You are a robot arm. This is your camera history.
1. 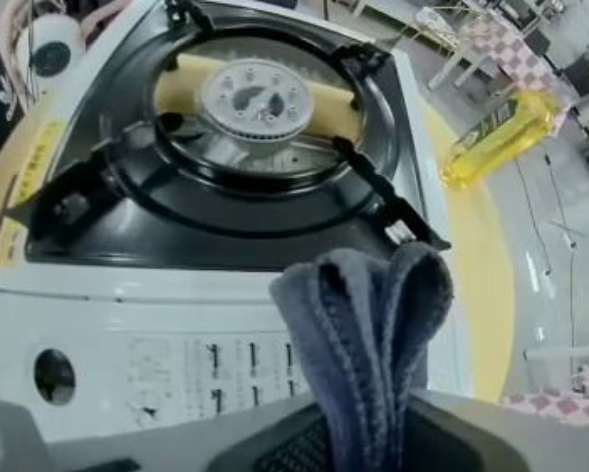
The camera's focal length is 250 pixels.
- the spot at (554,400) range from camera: 475 mm
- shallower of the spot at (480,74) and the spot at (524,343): the spot at (524,343)
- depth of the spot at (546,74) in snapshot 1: 908 mm
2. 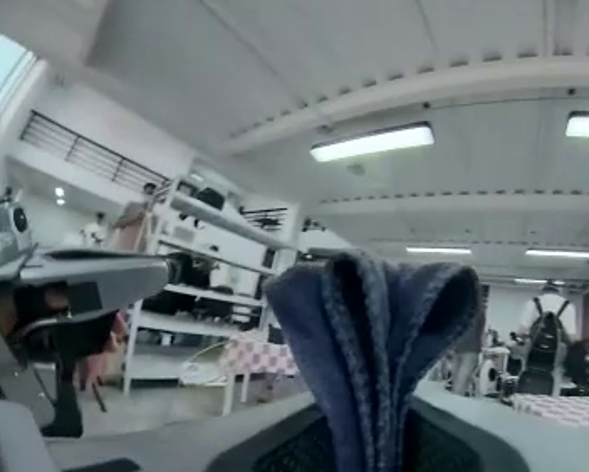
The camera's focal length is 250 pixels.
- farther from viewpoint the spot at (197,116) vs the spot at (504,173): the spot at (197,116)
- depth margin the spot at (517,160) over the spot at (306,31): 287 mm
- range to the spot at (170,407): 1884 mm
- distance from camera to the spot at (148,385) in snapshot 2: 2168 mm
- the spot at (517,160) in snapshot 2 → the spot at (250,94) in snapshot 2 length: 2790 mm
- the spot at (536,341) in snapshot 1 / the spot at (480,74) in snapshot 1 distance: 2883 mm
